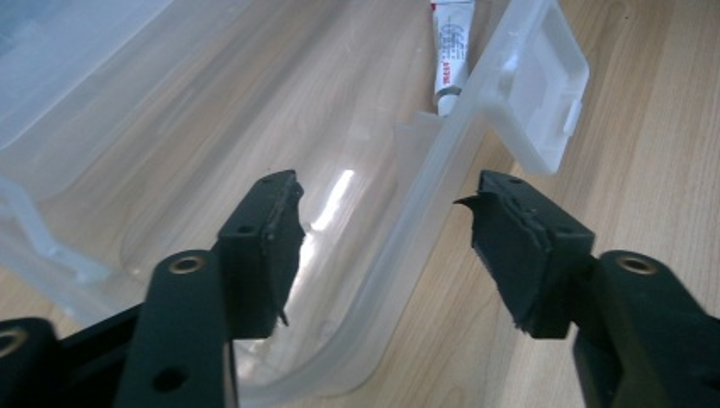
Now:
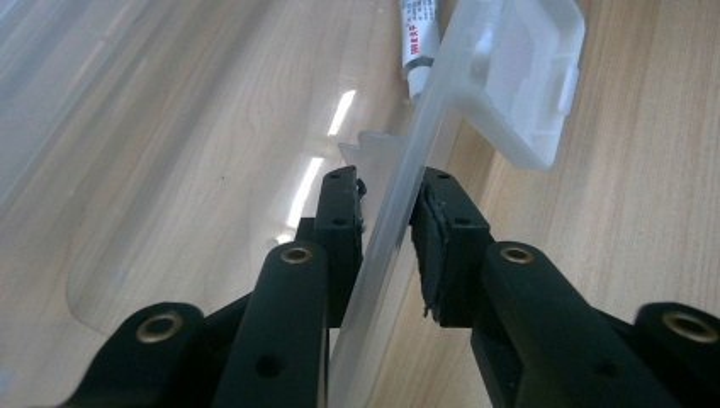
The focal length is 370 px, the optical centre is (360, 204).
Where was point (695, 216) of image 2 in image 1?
[679, 241]
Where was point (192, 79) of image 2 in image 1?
[253, 88]
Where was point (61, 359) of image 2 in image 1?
[108, 304]
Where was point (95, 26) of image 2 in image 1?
[177, 40]
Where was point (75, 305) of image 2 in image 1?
[127, 260]
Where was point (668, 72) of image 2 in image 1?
[662, 122]
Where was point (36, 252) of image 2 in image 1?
[100, 214]
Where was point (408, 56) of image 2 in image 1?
[440, 86]
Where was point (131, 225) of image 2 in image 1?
[185, 200]
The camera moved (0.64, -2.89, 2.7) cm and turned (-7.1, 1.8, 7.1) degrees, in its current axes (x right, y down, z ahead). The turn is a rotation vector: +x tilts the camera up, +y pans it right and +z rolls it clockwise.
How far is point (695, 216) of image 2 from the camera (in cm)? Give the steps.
Match in image 1: (679, 241)
Lens distortion: small
Without the rotation = (679, 241) rotated by (7.1, -1.8, -7.1) degrees = (659, 157)
Disparity in y = 157 - 216 = -59 px
Pixels from centre = 157 - 204 = -47 px
Depth = (focal length · move down - pixels from centre · move ahead) / disparity = (370 · (-2.89) - (-47) · 2.7) / (-59) = (-1069.3 - (-126.9)) / (-59) = -942.4 / (-59) = 16.0 cm
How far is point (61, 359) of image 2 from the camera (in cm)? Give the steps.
Match in image 1: (108, 304)
Lens distortion: small
Without the rotation = (108, 304) rotated by (7.1, -1.8, -7.1) degrees = (110, 288)
Disparity in y = 288 - 359 = -71 px
Pixels from centre = 288 - 204 = 84 px
Depth = (focal length · move down - pixels from centre · move ahead) / disparity = (370 · (-2.89) - 84 · 2.7) / (-71) = (-1069.3 - 226.8) / (-71) = -1296.1 / (-71) = 18.3 cm
